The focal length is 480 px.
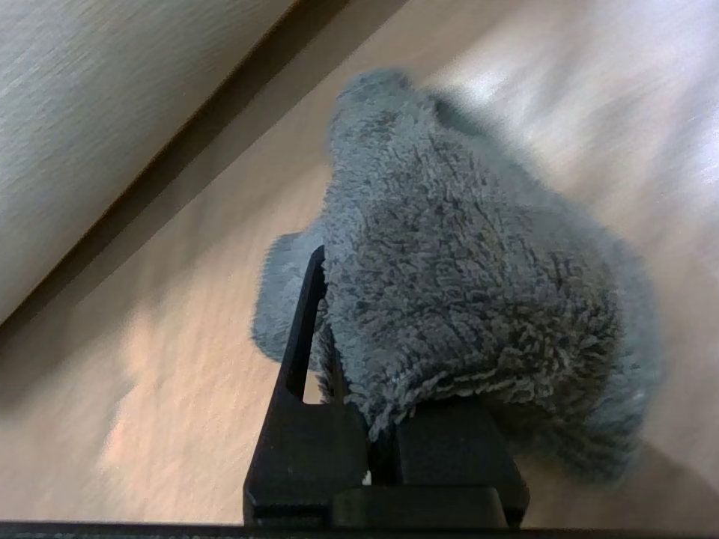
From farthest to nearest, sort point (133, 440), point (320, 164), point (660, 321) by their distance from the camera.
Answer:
point (133, 440) > point (320, 164) > point (660, 321)

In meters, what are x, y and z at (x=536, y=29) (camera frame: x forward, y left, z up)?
(0.156, -0.055, 0.075)

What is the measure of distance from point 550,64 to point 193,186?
15.6 cm

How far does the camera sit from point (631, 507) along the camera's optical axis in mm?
138

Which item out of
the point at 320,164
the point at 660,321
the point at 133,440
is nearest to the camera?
the point at 660,321

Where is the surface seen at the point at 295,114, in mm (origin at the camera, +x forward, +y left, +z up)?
(196, 26, 63)

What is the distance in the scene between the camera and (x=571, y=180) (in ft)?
0.509

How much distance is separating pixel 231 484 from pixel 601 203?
0.610 feet

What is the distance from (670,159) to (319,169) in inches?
4.49

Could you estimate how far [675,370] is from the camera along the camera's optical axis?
0.143 meters

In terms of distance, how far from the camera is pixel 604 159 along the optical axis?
0.492 ft

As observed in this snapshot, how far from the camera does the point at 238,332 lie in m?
0.212

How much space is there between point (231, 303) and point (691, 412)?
16.8 centimetres

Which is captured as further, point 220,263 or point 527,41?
point 220,263

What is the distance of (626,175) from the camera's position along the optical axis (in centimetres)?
14.8

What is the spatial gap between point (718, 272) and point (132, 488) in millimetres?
269

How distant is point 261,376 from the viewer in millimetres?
206

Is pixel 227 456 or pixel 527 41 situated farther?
pixel 227 456

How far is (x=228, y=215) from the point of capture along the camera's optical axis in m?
0.214

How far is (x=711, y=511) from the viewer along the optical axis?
5.44 inches

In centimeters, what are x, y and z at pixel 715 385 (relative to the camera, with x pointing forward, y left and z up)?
(13.9, -9.7, -3.2)

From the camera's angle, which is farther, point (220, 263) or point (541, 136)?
point (220, 263)

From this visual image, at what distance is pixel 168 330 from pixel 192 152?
3.46 inches
